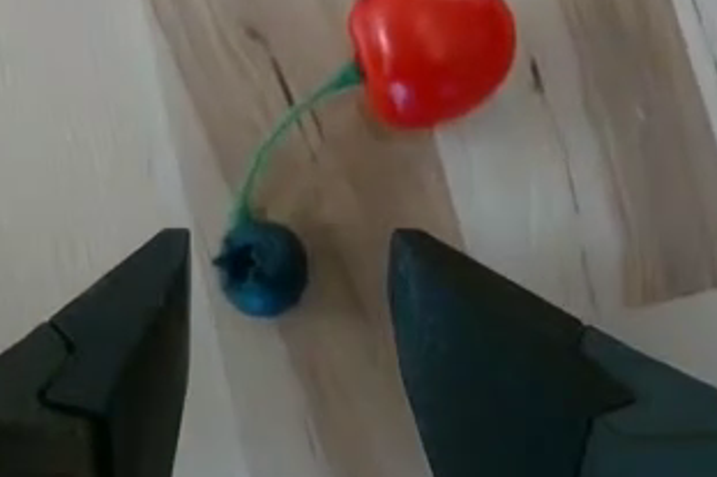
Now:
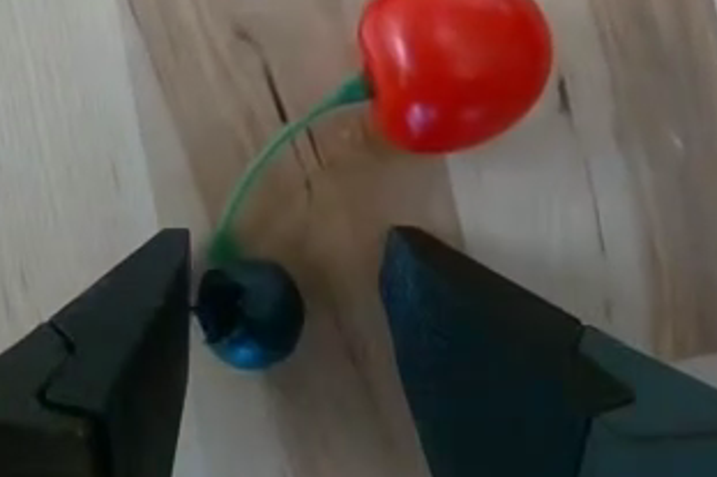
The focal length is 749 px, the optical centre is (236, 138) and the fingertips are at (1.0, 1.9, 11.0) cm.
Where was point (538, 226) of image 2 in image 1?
[518, 189]
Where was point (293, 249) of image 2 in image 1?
[301, 212]
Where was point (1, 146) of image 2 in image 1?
[52, 138]
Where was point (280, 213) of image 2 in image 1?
[290, 181]
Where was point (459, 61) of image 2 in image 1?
[434, 46]
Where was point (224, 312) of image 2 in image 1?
[238, 263]
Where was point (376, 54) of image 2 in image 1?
[364, 43]
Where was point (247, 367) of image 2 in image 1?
[260, 315]
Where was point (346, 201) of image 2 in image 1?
[349, 171]
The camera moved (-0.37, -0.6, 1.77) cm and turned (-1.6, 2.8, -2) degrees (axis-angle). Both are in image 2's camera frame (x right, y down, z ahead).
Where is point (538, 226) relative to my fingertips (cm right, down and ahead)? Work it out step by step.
In image 1: (518, 189)
Lens distortion: small
With the camera's turn undone = (518, 189) rotated by (1.6, -2.8, 2) degrees = (475, 176)
Disparity in x = 475 - 538 = -63 px
Pixels from centre = 475 - 236 = 239 px
Depth = (focal length × move right - pixels from centre × move ahead) / disparity = (749 × (-0.37) - 239 × 1.77) / (-63) = (-277.13 - 423.03) / (-63) = -700.16 / (-63) = 11.1 cm
Right of the camera = (x - centre x) × depth / focal length = (538 - 236) × 11.1 / 749 = 4.5 cm
Down from the camera = (y - centre y) × depth / focal length = (226 - 138) × 11.1 / 749 = 1.3 cm
From the fingertips = (right, down, depth) - fingertips = (4.5, 1.3, 11.1) - (1.0, 1.9, 11.0) = (3.5, -0.6, 0.1) cm
Would closing now pinch that exact spot? maybe
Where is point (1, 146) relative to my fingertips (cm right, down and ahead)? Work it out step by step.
In image 1: (52, 138)
Lens distortion: small
With the camera's turn undone = (52, 138) rotated by (1.6, -2.8, 2) degrees = (13, 110)
Disparity in y = 110 - 146 = -36 px
Pixels from centre = 110 - 138 = -28 px
Depth = (focal length × move down - pixels from centre × move ahead) / disparity = (749 × (-0.6) - (-28) × 1.77) / (-36) = (-449.4 - (-49.56)) / (-36) = -399.84 / (-36) = 11.1 cm
Right of the camera = (x - centre x) × depth / focal length = (1 - 236) × 11.1 / 749 = -3.5 cm
Down from the camera = (y - centre y) × depth / focal length = (146 - 138) × 11.1 / 749 = 0.1 cm
From the fingertips = (right, down, depth) - fingertips = (-3.5, 0.1, 11.1) - (1.0, 1.9, 11.0) = (-4.5, -1.8, 0.1) cm
Would closing now pinch that exact spot? maybe
